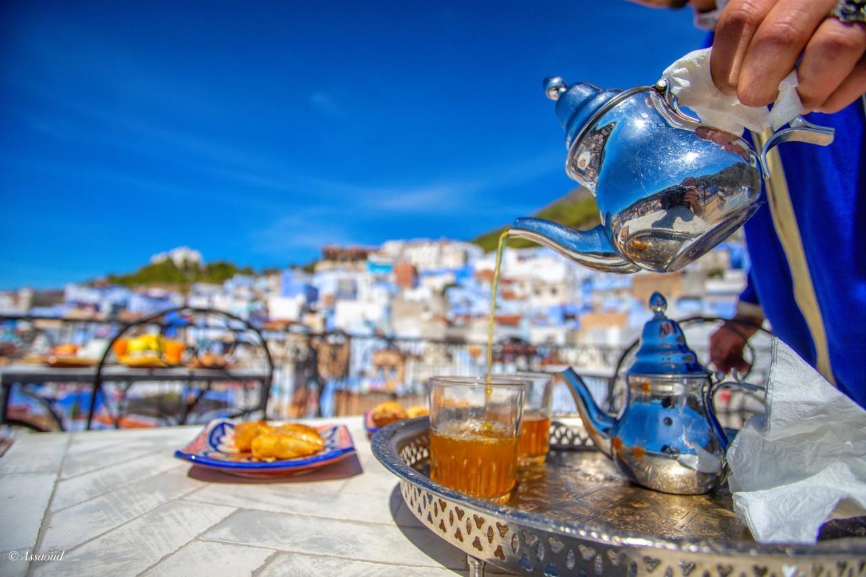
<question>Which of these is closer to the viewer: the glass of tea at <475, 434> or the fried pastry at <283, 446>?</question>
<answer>Looks like the glass of tea.</answer>
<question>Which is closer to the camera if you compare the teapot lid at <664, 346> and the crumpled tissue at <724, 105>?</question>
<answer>Pretty sure it's the crumpled tissue.</answer>
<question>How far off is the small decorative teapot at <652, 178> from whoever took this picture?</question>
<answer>Looks like 0.351 m.</answer>
